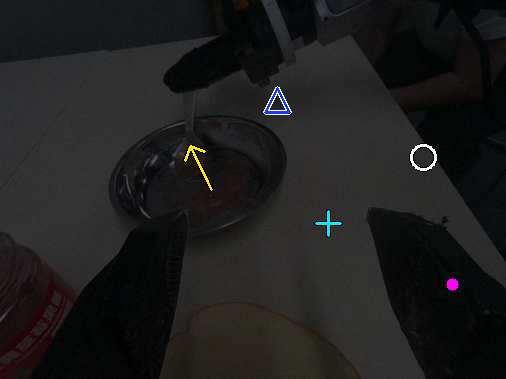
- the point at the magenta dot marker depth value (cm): 6
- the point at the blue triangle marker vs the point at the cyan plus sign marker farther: point at the blue triangle marker
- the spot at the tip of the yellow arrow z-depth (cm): 28
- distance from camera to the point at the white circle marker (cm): 26
